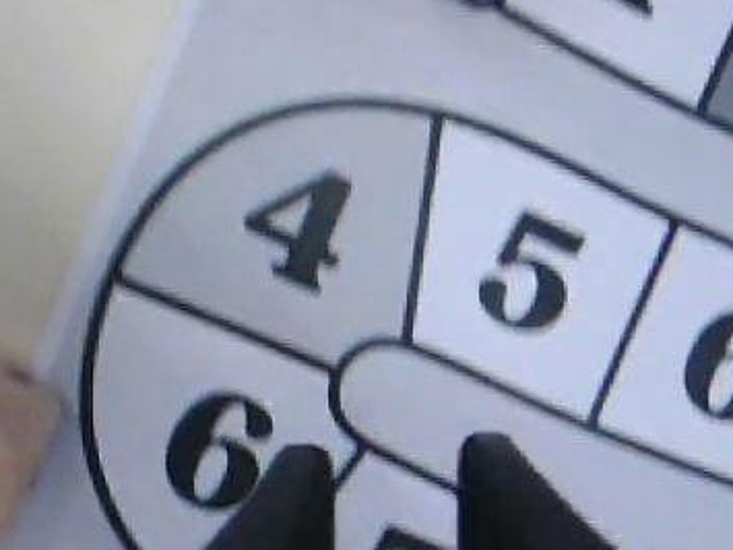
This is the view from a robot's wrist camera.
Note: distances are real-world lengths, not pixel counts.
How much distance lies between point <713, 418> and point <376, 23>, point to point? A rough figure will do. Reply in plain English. Measured point to point, point <713, 418> and point <376, 23> are 4 in apart.
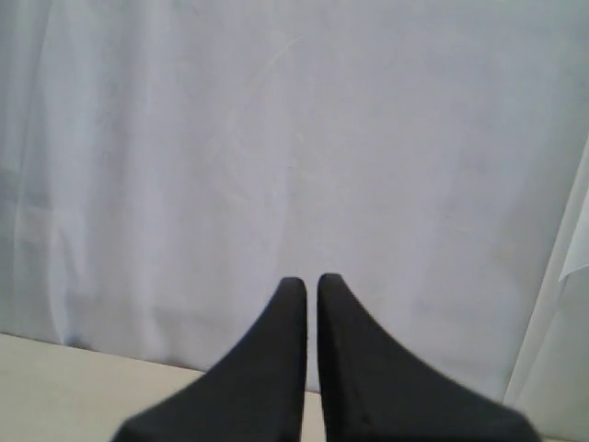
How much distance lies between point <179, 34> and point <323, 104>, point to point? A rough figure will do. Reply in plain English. Measured point to point, point <179, 34> and point <323, 104> are 11 in apart.
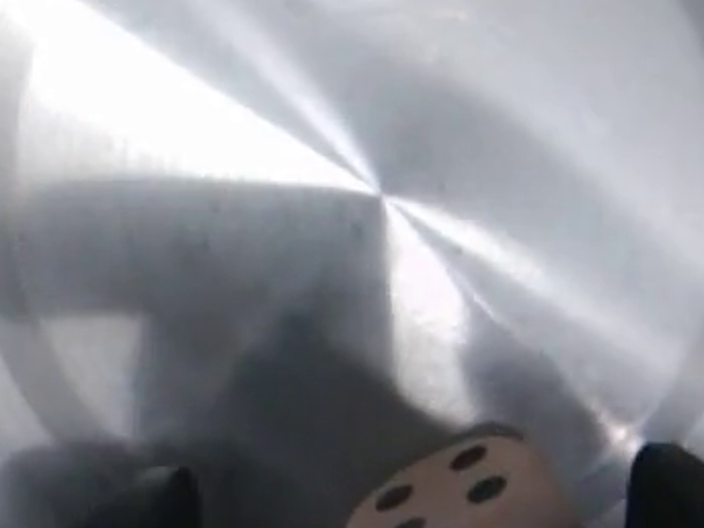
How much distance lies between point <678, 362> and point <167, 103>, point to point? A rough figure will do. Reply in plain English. Measured point to point, point <678, 362> and point <167, 103> are 3 in apart.
